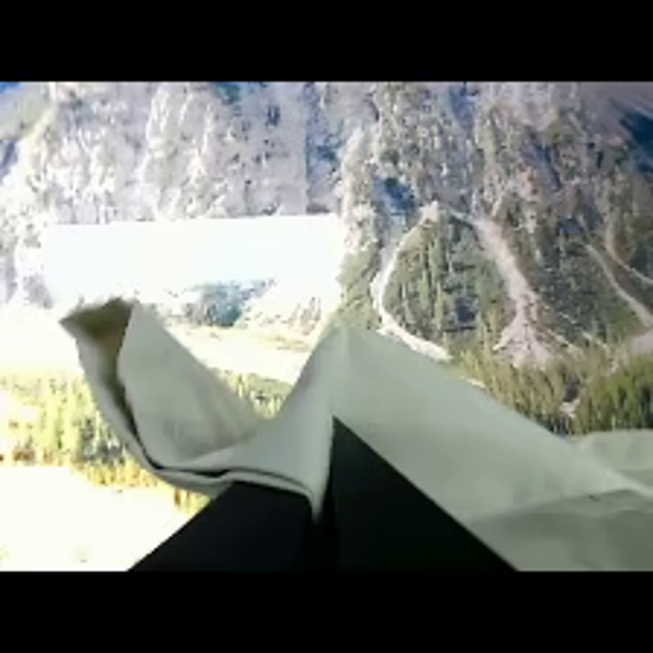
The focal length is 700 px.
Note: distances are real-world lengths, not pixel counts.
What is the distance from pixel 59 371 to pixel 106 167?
0.12 metres

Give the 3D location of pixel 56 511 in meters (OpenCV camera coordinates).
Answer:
(-0.125, 0.088, 0.354)

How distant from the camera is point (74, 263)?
37.9 centimetres

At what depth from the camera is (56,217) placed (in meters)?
0.38

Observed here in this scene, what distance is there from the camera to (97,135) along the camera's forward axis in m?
0.40

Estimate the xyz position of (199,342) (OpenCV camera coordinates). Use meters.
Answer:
(-0.059, 0.003, 0.393)

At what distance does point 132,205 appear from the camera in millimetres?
396

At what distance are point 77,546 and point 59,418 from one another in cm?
6.6

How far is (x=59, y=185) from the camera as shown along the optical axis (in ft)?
1.27

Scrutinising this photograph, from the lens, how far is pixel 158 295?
39.0 cm

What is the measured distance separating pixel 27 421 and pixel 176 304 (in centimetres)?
9.9

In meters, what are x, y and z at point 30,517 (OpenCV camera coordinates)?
(-0.137, 0.090, 0.350)

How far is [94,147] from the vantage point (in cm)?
39.6

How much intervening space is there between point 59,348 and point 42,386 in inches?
0.85

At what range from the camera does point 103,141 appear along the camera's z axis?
39.8 centimetres

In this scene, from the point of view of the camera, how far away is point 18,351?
0.36 metres
